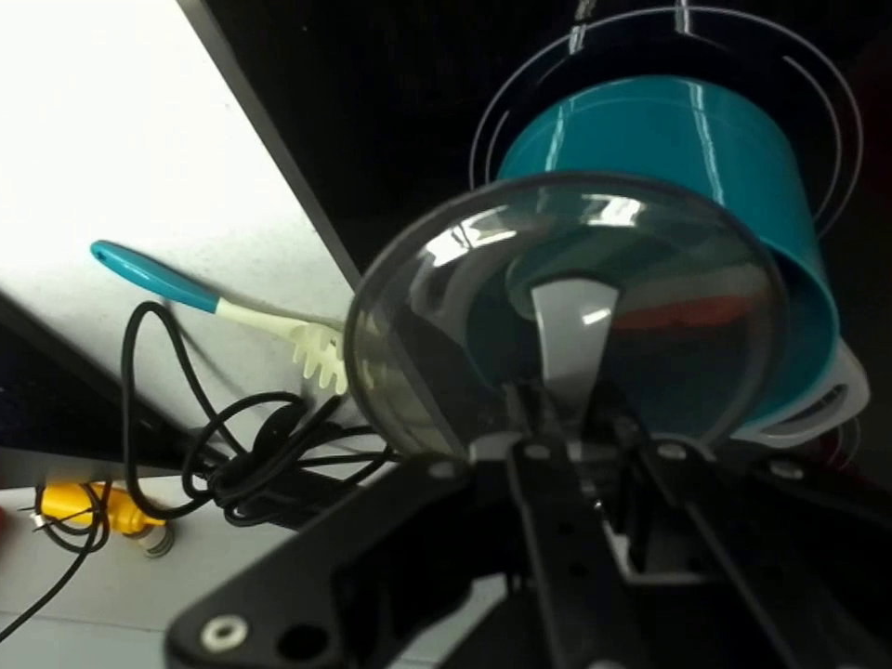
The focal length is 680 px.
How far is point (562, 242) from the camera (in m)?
0.15
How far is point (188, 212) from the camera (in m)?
0.33
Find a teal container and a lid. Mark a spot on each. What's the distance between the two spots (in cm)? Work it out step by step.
Teal container: pixel (670, 128), depth: about 20.6 cm
Lid: pixel (616, 233), depth: about 15.0 cm
Offset across the image: about 5.1 cm
Depth offset = 20.6 - 15.0 = 5.6 cm
Total distance = sqrt(offset across the image^2 + depth offset^2) = sqrt(5.1^2 + 5.6^2) = 7.6 cm
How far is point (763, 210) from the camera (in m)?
0.19
